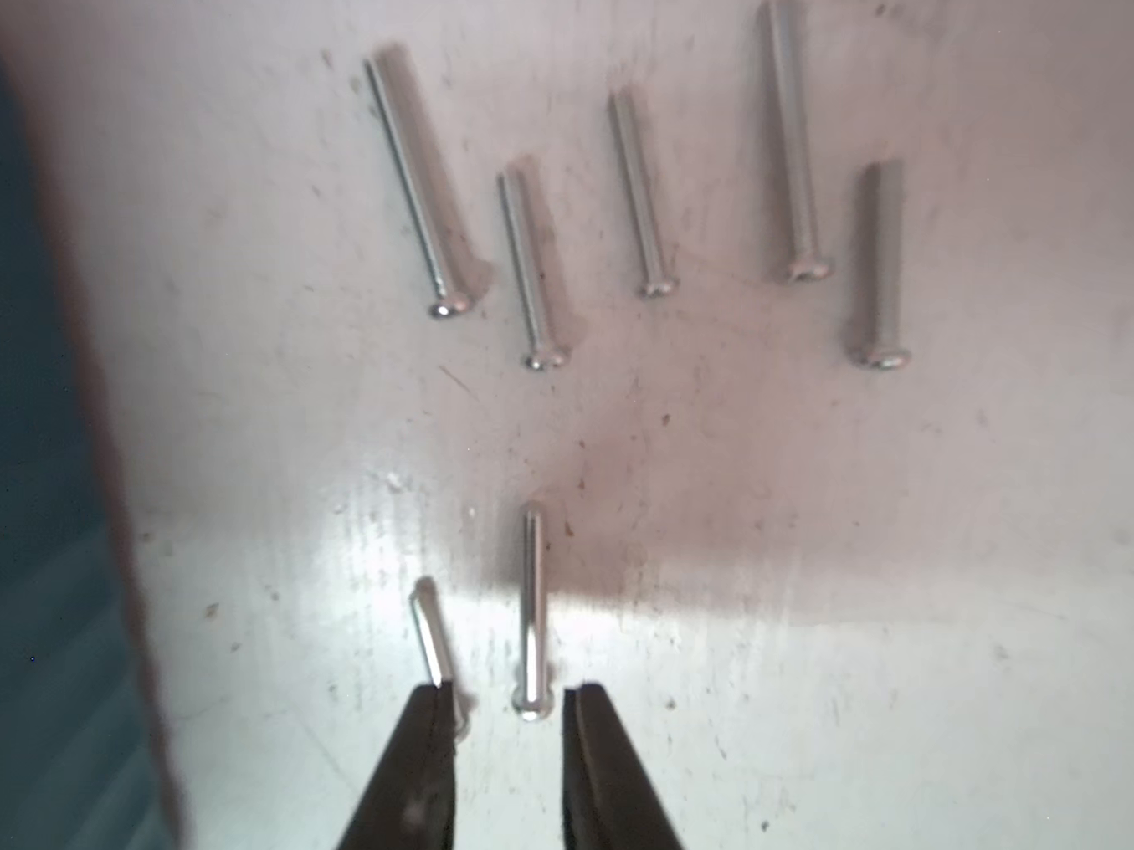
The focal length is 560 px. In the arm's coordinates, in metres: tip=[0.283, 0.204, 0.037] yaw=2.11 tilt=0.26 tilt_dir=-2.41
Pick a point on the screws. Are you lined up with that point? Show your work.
Screws: pixel (640, 192)
Where the gripper would land: (535, 627)
Error right in the picture ≈ 0.018 m
Error up in the picture ≈ 0.081 m
Picture right, in the arm's axes = (cos(yaw), sin(yaw)) = (cos(2.11), sin(2.11)) = (-0.513, 0.858)
Picture up, in the arm's axes = (-sin(yaw), cos(yaw)) = (-0.858, -0.513)
Move = error right × picture right + error up × picture up = 0.018 × (-0.513, 0.858) + 0.081 × (-0.858, -0.513) = (-0.079, -0.026) m
Goal = tip + move = (0.283, 0.204) + (-0.079, -0.026) = (0.204, 0.178) m
Distance to move = √((-0.079)² + (-0.026)²) = 0.083 m
Lined up (within 0.02 m)? 0.083 ≥ 0.02, so no
